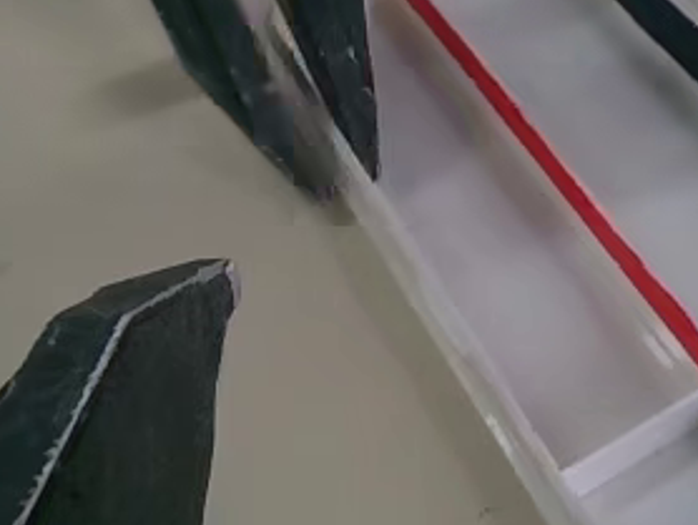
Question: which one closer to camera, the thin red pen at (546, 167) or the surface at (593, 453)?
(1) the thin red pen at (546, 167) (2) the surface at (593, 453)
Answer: (2)

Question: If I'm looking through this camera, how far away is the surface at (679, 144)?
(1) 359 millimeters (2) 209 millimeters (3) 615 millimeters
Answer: (2)

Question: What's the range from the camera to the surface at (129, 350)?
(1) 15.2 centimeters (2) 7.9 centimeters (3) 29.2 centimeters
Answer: (2)

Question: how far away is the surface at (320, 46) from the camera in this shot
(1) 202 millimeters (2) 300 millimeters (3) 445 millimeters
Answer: (1)

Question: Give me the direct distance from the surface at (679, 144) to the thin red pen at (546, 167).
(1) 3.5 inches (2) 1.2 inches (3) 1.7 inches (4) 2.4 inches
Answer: (2)

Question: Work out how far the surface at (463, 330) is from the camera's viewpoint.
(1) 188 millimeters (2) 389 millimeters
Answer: (1)

